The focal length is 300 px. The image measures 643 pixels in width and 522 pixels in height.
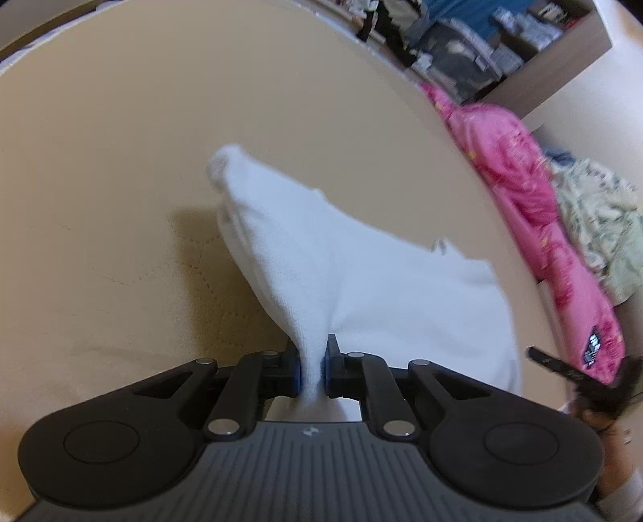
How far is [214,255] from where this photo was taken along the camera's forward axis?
19.7cm

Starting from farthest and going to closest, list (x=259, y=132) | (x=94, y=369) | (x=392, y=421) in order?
1. (x=259, y=132)
2. (x=94, y=369)
3. (x=392, y=421)

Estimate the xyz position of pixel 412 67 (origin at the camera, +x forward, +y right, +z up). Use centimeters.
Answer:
(166.7, 66.2, 140.7)

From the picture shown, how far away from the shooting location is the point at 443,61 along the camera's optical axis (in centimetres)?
165.5

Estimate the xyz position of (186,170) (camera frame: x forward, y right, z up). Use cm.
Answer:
(21.4, -10.5, 7.8)

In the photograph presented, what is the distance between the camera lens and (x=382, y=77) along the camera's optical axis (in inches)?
35.21

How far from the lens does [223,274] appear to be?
19.5cm

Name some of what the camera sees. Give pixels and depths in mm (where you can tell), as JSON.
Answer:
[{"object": "pink quilt", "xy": [523, 181], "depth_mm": 1000}, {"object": "white cloth", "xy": [342, 281]}]

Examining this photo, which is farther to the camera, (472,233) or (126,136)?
(472,233)

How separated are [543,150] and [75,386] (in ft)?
6.988

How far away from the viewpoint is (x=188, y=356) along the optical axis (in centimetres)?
15.5

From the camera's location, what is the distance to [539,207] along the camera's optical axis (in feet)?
3.297

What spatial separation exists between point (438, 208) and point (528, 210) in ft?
2.746

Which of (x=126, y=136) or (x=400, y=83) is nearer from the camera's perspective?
(x=126, y=136)

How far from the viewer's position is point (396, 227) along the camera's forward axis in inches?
15.21

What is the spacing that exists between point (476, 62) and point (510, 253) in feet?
5.762

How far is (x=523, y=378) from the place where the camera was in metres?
0.461

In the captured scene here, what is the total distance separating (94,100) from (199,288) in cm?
20.7
